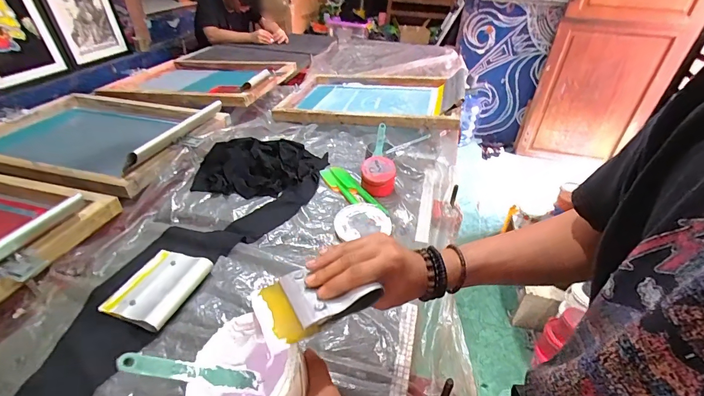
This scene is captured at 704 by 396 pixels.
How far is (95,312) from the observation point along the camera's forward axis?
613 millimetres

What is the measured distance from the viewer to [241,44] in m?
2.431

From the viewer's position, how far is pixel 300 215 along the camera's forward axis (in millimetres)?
861

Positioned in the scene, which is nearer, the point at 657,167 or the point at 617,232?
the point at 657,167

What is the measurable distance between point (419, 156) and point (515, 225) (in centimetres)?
104.6

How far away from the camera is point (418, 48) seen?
2.605m

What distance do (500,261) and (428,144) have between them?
2.520ft

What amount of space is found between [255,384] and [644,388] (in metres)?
0.380

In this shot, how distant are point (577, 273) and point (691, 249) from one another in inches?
9.08

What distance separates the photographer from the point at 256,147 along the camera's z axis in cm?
103.1

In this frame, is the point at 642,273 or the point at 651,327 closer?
the point at 651,327

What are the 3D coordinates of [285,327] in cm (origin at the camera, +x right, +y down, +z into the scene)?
(-6.6, 12.8, 34.3)

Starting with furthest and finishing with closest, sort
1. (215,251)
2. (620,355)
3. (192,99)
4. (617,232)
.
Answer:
(192,99), (215,251), (617,232), (620,355)

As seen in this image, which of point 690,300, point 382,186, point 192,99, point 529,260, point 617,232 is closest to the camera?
point 690,300

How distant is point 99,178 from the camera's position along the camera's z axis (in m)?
0.886

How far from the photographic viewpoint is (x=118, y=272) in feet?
2.284

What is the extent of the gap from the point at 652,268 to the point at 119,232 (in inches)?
37.01

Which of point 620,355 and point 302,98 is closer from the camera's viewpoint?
point 620,355

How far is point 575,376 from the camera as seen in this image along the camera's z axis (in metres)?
0.241

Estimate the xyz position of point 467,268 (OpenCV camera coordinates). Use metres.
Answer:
(0.139, 0.084, 0.418)

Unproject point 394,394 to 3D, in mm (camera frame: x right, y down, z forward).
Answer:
(63, 293, 519)

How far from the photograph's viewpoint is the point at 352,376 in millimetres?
535

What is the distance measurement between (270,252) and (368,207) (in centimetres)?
25.8
